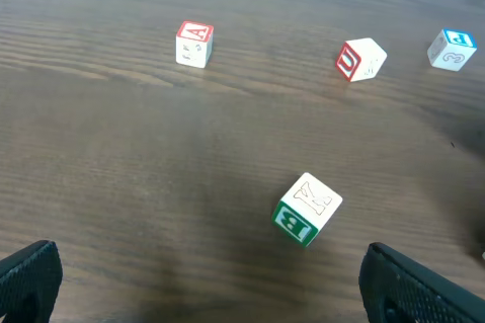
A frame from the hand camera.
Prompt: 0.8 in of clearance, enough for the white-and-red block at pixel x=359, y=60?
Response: Nope

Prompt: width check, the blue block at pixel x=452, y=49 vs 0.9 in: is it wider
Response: Yep

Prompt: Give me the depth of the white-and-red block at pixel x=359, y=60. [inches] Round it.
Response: ~12 in

